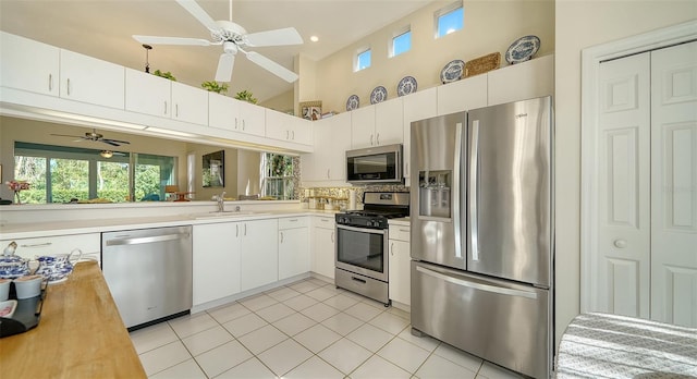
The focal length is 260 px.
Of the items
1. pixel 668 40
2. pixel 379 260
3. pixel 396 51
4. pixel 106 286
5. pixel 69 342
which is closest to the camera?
pixel 69 342

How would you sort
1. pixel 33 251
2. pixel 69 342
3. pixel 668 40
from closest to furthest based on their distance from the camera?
pixel 69 342, pixel 668 40, pixel 33 251

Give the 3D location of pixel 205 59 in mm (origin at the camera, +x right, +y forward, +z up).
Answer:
(-2364, 4254, 2148)

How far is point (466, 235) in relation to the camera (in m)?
1.94

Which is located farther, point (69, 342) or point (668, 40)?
point (668, 40)

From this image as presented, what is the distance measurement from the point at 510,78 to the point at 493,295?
1.82m

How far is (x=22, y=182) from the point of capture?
238 cm

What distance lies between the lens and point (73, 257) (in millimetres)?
1342

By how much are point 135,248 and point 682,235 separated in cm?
379

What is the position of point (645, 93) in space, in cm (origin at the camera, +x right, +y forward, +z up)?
(179, 155, 58)

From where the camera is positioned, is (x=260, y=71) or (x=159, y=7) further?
(x=260, y=71)

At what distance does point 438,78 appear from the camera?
10.4ft

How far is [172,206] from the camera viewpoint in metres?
2.99

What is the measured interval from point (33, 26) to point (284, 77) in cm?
382

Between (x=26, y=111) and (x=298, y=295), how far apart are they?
296 cm

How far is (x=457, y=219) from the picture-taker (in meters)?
1.97

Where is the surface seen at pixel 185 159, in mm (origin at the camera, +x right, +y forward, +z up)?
(-3639, 5762, 669)

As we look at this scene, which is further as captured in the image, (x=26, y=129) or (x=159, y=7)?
(x=26, y=129)

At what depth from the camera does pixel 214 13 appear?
3.23 metres

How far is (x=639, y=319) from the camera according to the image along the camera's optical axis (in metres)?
0.86

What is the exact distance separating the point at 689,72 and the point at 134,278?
161 inches

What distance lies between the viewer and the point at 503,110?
1.79m

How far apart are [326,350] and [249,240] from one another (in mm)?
1531
